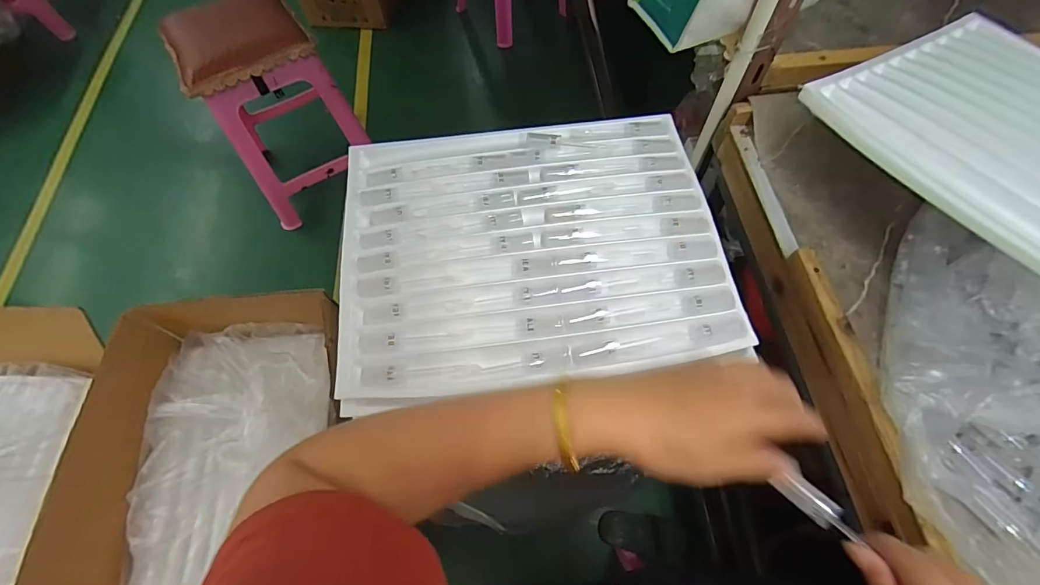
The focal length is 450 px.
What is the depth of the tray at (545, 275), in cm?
47.9
